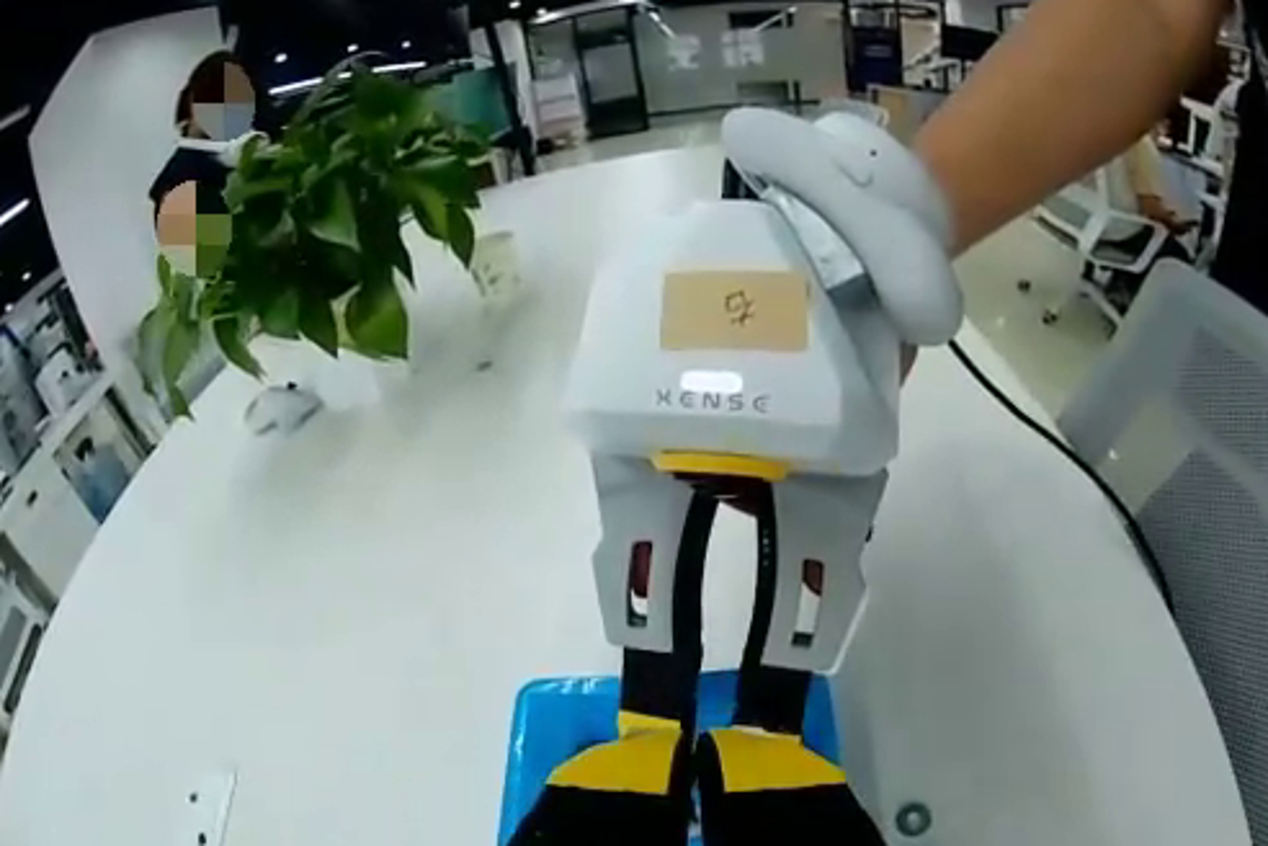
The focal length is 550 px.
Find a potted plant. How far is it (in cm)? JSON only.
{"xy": [315, 261], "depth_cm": 34.0}
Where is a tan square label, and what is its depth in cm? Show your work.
Position in the image: (712, 308)
Edge pixels: (663, 309), (805, 312)
Apparent span = √((805 - 663)² + (312 - 309)²) = 142 px
Real span ≈ 2.4 cm
Depth = focal length × real span / apparent span = 550 × 2.4 / 142 = 9.3 cm
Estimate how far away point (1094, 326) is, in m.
1.80
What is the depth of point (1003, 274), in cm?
219.3
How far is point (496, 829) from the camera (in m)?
0.20
